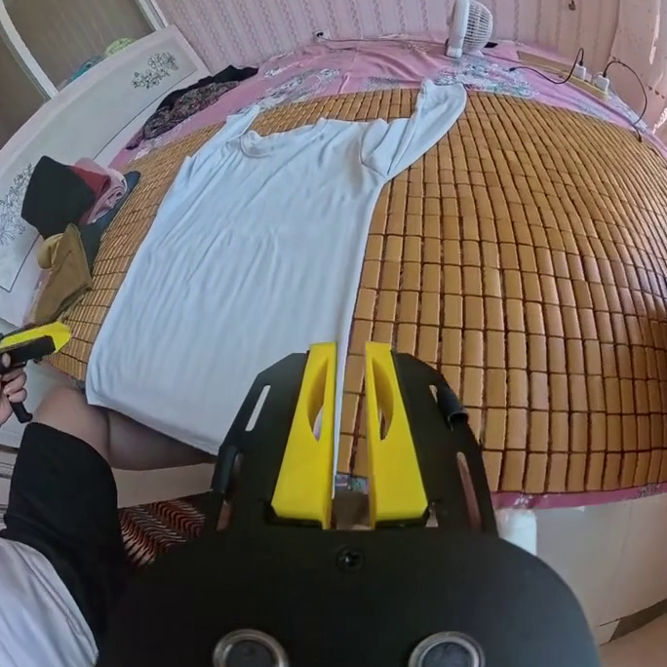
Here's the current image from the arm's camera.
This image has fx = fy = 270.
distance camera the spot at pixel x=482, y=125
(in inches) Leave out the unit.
15
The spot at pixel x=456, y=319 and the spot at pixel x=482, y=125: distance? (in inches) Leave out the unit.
17
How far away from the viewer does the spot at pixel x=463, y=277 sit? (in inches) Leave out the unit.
11
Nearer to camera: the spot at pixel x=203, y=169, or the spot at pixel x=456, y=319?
spot at pixel x=456, y=319
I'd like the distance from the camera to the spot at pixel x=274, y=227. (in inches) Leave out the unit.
15
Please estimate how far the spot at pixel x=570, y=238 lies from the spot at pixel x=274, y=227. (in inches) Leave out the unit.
16
